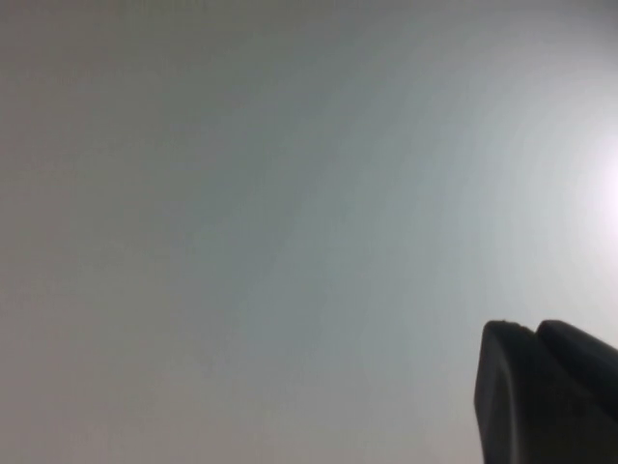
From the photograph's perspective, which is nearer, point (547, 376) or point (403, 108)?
point (547, 376)

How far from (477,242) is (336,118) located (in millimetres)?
161

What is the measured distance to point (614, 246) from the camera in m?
0.551

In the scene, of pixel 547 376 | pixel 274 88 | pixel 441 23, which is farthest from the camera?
pixel 441 23

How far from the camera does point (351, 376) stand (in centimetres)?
45.2

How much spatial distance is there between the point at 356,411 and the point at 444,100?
10.66 inches

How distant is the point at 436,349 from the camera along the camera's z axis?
480mm

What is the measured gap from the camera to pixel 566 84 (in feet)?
1.811

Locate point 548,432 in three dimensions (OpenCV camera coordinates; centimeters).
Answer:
(2.9, 2.2, 7.1)

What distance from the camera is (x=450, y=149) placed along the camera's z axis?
0.503 metres

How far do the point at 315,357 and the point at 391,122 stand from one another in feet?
0.663

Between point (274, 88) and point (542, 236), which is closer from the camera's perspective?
point (274, 88)

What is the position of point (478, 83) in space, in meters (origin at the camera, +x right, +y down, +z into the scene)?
(0.152, -0.143, 0.520)

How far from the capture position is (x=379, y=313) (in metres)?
0.466

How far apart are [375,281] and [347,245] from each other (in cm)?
3.7

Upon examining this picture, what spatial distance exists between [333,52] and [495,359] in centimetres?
41.4

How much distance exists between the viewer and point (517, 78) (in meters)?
0.534

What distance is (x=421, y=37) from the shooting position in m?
0.506

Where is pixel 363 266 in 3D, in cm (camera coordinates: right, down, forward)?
(4.6, 1.7, 46.5)

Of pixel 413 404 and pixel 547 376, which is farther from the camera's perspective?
pixel 413 404

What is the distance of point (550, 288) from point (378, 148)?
0.201 m

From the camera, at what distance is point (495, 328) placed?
107mm

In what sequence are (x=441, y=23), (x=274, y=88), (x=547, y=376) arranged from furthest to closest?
(x=441, y=23)
(x=274, y=88)
(x=547, y=376)
